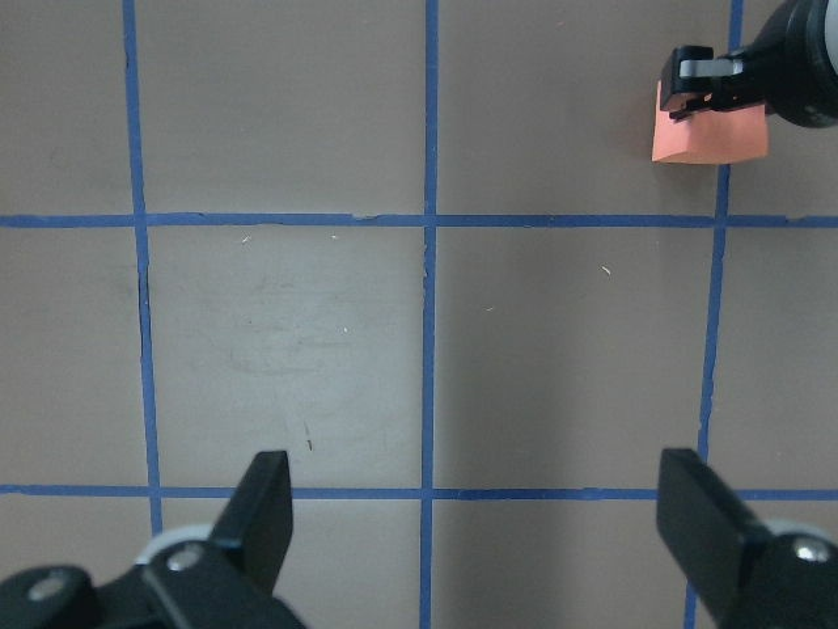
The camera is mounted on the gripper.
* **the orange block at pixel <707, 130> left/right of gripper:** right
* **the orange block at pixel <707, 130> up/down offset (gripper frame) (metres):** up 0.108
* **jaw tips to the orange block at pixel <707, 130> forward along the gripper's axis (metres):** 0.310
